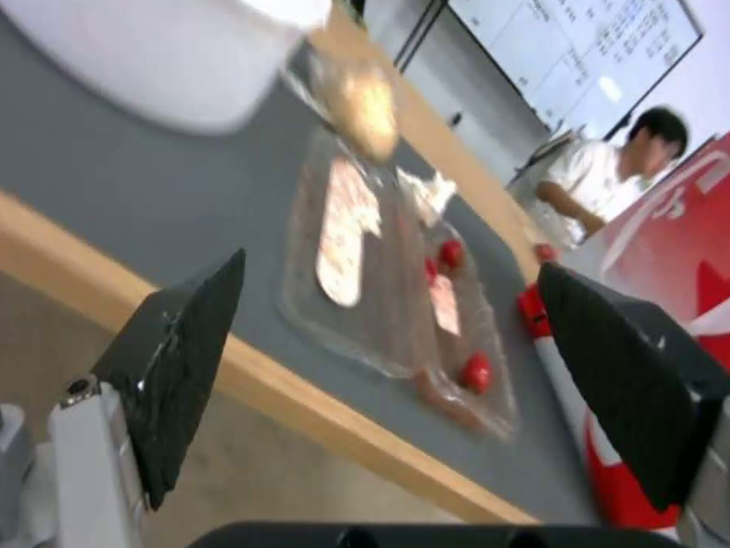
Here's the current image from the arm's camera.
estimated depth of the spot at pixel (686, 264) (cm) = 35.5
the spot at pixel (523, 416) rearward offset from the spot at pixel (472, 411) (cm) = 10.6
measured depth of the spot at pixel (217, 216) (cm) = 24.0
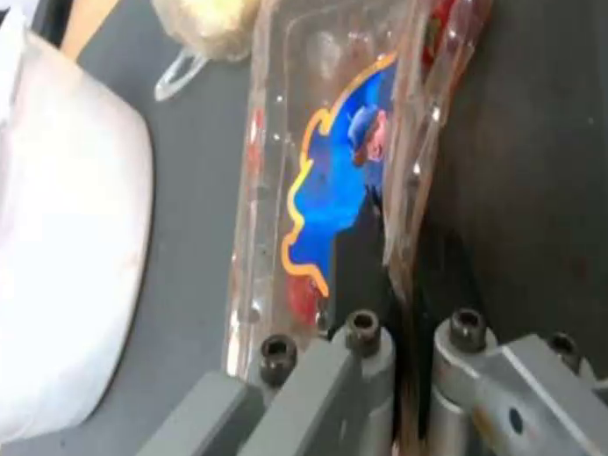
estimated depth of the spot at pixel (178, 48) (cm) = 30.8
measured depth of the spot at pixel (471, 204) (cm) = 12.7
